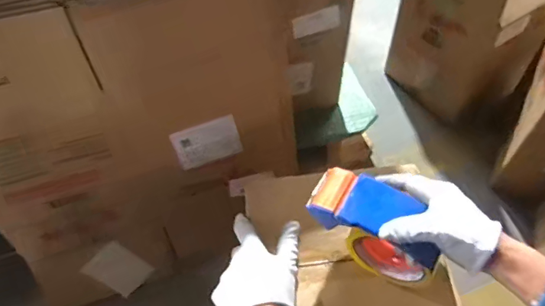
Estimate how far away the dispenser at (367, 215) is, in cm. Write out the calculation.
Edges: (310, 193), (439, 258)
Physical size ≈ 16.0 cm
Size in pixels = √((439 - 310)² + (258 - 193)²) = 144 px
Focal length ≈ 430 px
Depth = focal length · physical size / size in pixels = 430 · 16.0 / 144 = 47.8 cm
